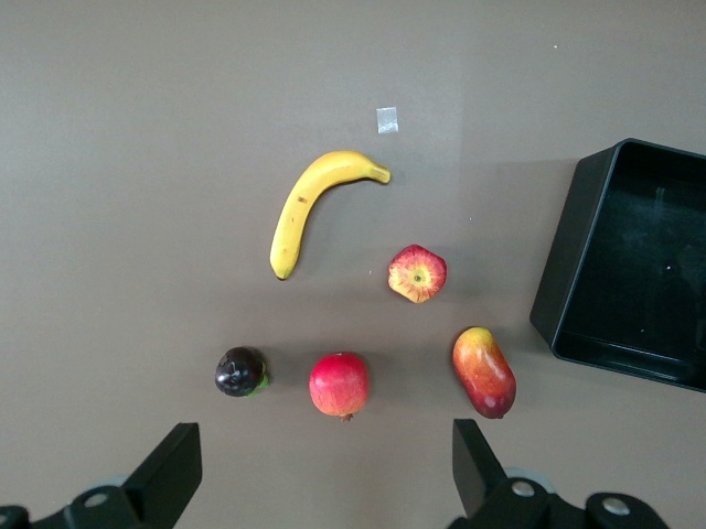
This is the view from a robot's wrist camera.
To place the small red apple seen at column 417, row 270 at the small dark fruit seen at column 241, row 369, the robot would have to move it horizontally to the left in the image.
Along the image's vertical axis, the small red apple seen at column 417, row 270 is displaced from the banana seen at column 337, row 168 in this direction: down.
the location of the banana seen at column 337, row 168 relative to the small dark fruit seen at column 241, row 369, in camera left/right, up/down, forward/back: 12 cm to the right, 24 cm up and 3 cm back
